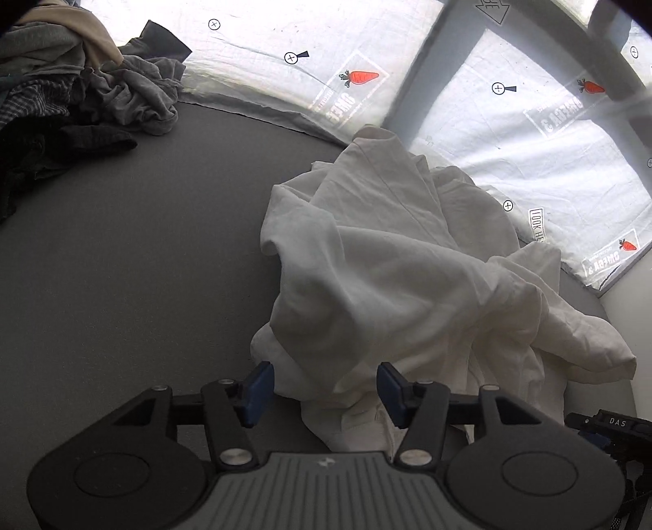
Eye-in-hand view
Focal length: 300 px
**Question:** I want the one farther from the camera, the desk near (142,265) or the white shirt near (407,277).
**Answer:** the desk

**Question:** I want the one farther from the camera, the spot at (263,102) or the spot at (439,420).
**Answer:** the spot at (263,102)

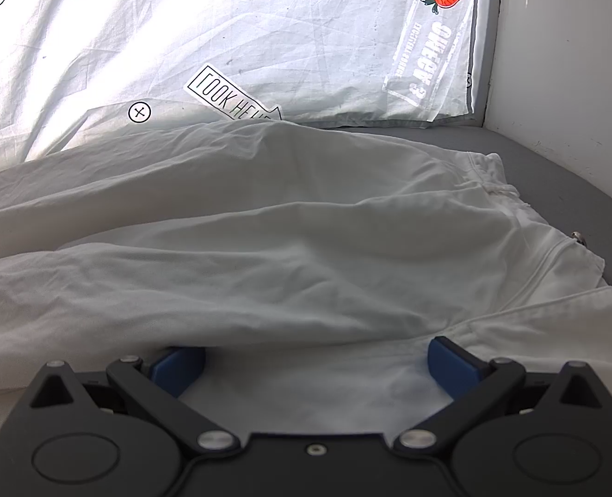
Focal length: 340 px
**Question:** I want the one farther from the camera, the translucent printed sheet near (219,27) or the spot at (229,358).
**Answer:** the translucent printed sheet near (219,27)

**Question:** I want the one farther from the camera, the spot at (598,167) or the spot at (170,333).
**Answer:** the spot at (598,167)

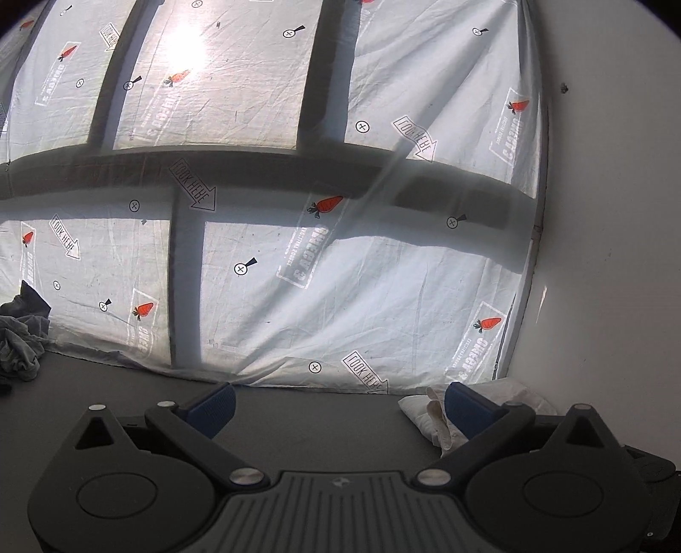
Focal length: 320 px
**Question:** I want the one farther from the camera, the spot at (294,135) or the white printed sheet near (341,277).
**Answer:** the white printed sheet near (341,277)

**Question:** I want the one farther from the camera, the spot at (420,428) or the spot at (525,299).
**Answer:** the spot at (525,299)

